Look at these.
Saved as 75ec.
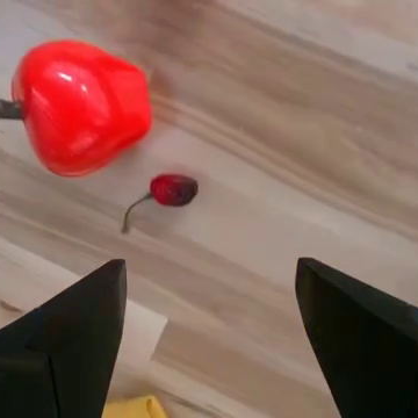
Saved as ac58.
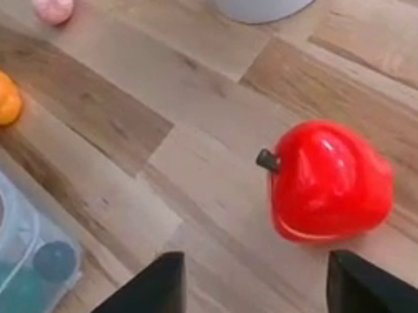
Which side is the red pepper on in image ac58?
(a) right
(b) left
a
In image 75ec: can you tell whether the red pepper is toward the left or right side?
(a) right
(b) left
b
